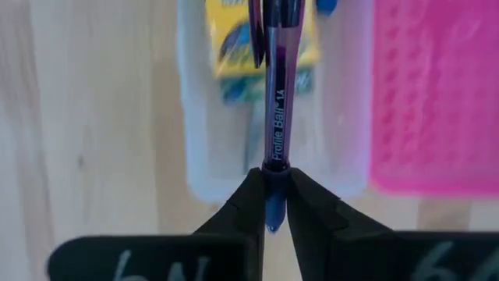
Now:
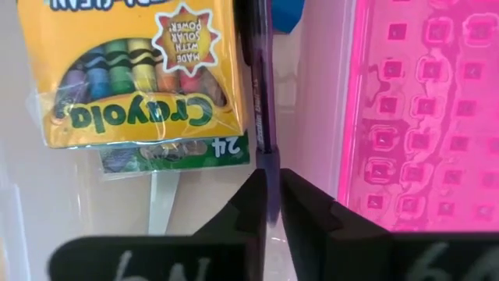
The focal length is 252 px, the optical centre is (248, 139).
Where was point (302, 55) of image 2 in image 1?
[339, 30]
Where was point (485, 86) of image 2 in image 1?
[447, 43]
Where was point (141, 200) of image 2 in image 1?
[242, 125]
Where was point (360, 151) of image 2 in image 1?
[377, 87]
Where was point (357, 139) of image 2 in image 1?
[374, 79]
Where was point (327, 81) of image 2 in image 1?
[355, 45]
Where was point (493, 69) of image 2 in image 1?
[450, 33]
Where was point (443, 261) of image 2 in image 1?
on the gripper
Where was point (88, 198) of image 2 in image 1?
[209, 126]
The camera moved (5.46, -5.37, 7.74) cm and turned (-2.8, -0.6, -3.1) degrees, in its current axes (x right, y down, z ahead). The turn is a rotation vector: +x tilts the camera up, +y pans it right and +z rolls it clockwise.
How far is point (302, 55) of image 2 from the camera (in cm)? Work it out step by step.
Same point in image 1: (339, 30)
Lens distortion: small
With the camera's turn undone = (339, 30) rotated by (2.8, 0.6, 3.1) degrees = (350, 20)
Shift in x = 350 - 302 = 48 px
Pixels from centre = 350 - 248 = 102 px
Depth = (focal length * move right - pixels from centre * move ahead) / shift = (252 * 5.46 - 102 * 7.74) / 48 = (1375.92 - 789.48) / 48 = 586.44 / 48 = 12.2 cm
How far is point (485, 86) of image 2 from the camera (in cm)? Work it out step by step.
Same point in image 1: (447, 43)
Lens distortion: small
With the camera's turn undone = (447, 43) rotated by (2.8, 0.6, 3.1) degrees = (461, 39)
Shift in y = 39 - 86 = -47 px
Pixels from centre = 39 - 139 = -100 px
Depth = (focal length * move down - pixels from centre * move ahead) / shift = (252 * (-5.37) - (-100) * 7.74) / (-47) = (-1353.24 - (-774)) / (-47) = -579.24 / (-47) = 12.3 cm
